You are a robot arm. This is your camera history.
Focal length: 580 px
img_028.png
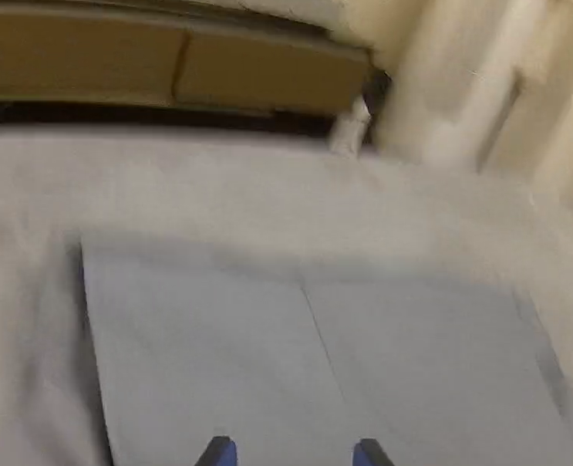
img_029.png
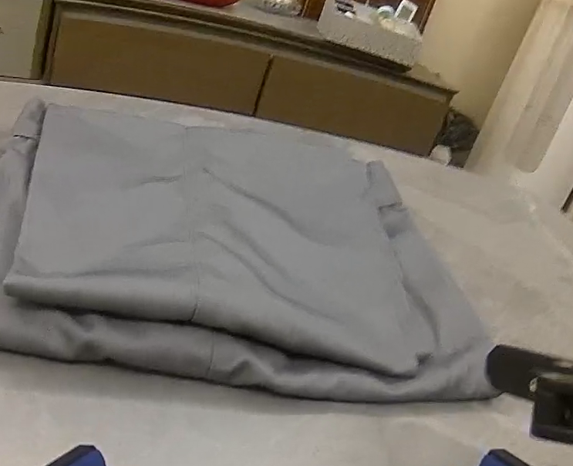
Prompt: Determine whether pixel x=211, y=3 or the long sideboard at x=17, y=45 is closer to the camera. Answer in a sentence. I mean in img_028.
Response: That would be the long sideboard at x=17, y=45.

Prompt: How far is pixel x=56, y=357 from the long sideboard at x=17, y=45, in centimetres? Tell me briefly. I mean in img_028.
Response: Estimated: 113.6 cm.

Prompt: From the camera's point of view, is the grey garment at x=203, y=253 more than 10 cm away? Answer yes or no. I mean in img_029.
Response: Yes

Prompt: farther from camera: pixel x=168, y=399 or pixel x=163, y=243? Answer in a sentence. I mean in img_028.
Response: It would be pixel x=163, y=243.

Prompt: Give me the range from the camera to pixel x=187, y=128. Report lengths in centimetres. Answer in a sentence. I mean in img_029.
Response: I'd say 46.1 cm.

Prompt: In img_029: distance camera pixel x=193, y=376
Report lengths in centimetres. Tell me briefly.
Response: 28.8 cm, roughly.

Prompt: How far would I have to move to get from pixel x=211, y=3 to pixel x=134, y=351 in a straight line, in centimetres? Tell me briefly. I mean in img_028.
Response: Roughly 124.6 cm in a straight line.

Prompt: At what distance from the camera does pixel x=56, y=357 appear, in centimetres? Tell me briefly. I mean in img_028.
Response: Close to 25.3 cm.

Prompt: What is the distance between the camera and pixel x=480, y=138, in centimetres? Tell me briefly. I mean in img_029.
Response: Roughly 197.1 cm from the viewpoint.

